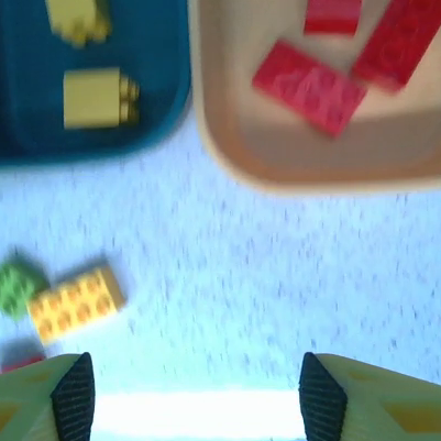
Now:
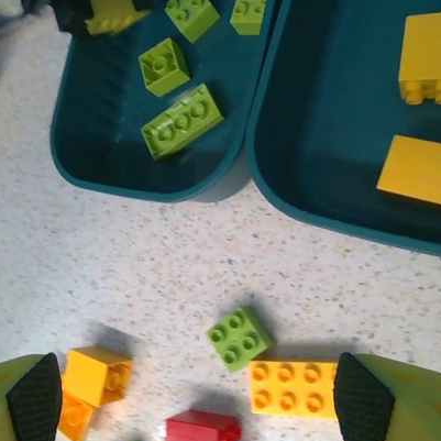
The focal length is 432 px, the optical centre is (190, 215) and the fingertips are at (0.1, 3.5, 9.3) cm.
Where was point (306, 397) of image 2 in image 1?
[76, 312]
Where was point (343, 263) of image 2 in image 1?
[75, 192]
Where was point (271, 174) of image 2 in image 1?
out of view
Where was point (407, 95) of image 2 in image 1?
[70, 39]
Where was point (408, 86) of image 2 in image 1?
[63, 31]
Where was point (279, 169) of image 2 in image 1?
out of view
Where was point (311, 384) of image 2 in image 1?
[76, 300]
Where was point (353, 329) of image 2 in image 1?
[99, 242]
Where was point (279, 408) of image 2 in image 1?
[59, 331]
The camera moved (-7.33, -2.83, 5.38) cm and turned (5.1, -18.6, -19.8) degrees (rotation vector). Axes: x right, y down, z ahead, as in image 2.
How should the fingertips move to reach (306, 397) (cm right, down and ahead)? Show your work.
In image 1: (76, 312)
Lens distortion: small
Without the rotation = (76, 312) rotated by (-5.1, 18.6, 19.8) degrees = (183, 328)
Parallax in x = 183 - 306 = -123 px
Pixels from centre = 183 - 190 = -7 px
Depth = (focal length * move right - pixels from centre * move ahead) / parallax = (432 * (-7.33) - (-7) * 5.38) / (-123) = (-3166.56 - (-37.66)) / (-123) = -3128.9 / (-123) = 25.4 cm
Right of the camera = (x - centre x) * depth / focal length = (306 - 190) * 25.4 / 432 = 6.8 cm
Down from the camera = (y - centre y) * depth / focal length = (397 - 215) * 25.4 / 432 = 10.7 cm
From the fingertips = (right, down, depth) - fingertips = (6.8, 10.7, 25.4) - (0.1, 3.5, 9.3) = (6.7, 7.2, 16.1) cm
Between the fingers? no
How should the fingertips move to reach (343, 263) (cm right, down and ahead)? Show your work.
In image 1: (75, 192)
Lens distortion: small
Without the rotation = (75, 192) rotated by (-5.1, 18.6, 19.8) degrees = (223, 218)
Parallax in x = 223 - 343 = -120 px
Pixels from centre = 223 - 190 = 33 px
Depth = (focal length * move right - pixels from centre * move ahead) / parallax = (432 * (-7.33) - 33 * 5.38) / (-120) = (-3166.56 - 177.54) / (-120) = -3344.1 / (-120) = 27.9 cm
Right of the camera = (x - centre x) * depth / focal length = (343 - 190) * 27.9 / 432 = 9.9 cm
Down from the camera = (y - centre y) * depth / focal length = (263 - 215) * 27.9 / 432 = 3.1 cm
From the fingertips = (right, down, depth) - fingertips = (9.9, 3.1, 27.9) - (0.1, 3.5, 9.3) = (9.8, -0.4, 18.6) cm
Between the fingers? no
